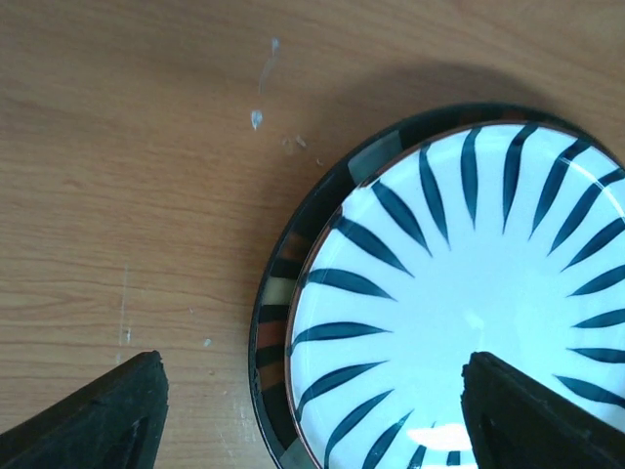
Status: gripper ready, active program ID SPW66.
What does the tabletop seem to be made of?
Wood or wood-look laminate.
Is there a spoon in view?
No, there is no spoon in view.
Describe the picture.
A white plate with dark stripes around its edge sits on a larger dark-rimmed dish on a brown wood-grain surface, with two black gripper fingers at the bottom.
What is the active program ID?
SPW66
Is the striped plate @ <459, 293> less than 300 millimeters from the gripper's fingertips?
yep
